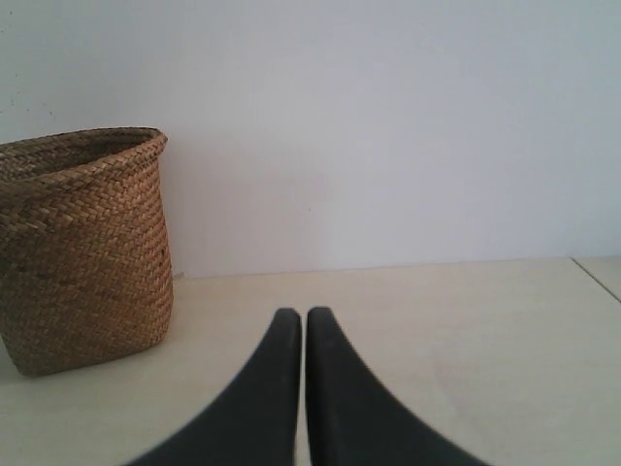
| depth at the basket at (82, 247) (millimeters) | 477 |
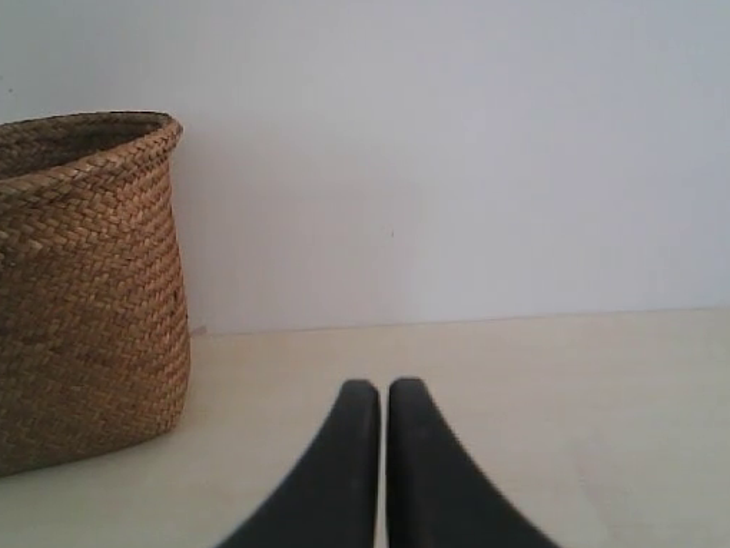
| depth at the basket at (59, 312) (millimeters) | 495 |
